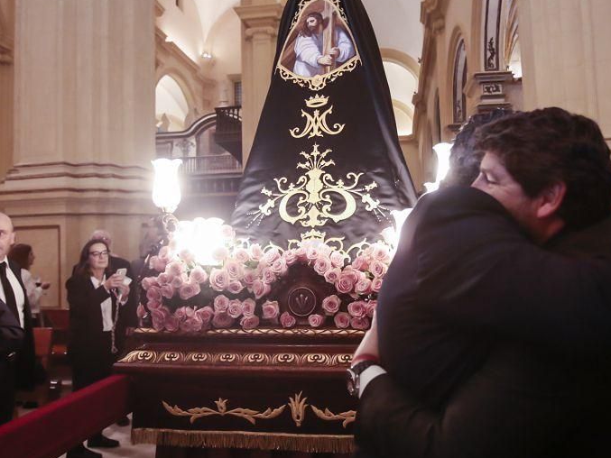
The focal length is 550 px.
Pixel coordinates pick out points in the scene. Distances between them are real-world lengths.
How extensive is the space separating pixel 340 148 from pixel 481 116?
905 mm

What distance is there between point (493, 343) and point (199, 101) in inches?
907

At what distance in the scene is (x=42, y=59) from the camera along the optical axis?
19.0 ft

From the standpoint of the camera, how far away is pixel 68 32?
581 centimetres

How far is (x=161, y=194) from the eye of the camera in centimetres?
331

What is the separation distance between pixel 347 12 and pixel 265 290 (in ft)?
5.20

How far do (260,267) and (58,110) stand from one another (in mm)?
4438

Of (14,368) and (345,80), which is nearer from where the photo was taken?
(345,80)

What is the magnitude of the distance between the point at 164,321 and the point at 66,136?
417 centimetres

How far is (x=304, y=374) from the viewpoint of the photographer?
2.08 meters

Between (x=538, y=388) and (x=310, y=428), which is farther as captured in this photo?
(x=310, y=428)

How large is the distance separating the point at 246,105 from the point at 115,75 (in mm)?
5448

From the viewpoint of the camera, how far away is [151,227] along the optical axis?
16.9 ft

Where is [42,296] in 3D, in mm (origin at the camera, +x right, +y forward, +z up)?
(-2610, 5630, -667)

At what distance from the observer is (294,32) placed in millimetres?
2883

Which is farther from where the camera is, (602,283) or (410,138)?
(410,138)

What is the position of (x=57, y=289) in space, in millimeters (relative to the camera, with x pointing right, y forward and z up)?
(-2477, 5646, -607)

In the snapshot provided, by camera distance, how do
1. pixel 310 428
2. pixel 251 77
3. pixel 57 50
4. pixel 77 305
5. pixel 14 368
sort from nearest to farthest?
pixel 310 428 → pixel 14 368 → pixel 77 305 → pixel 57 50 → pixel 251 77

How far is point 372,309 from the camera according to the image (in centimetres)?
216

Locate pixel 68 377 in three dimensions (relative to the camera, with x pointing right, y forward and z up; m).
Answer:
(-2.30, 5.49, -1.44)

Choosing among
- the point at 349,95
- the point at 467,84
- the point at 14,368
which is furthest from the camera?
the point at 467,84

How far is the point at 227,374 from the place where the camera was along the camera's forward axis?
2.14 metres

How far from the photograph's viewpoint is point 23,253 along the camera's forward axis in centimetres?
516
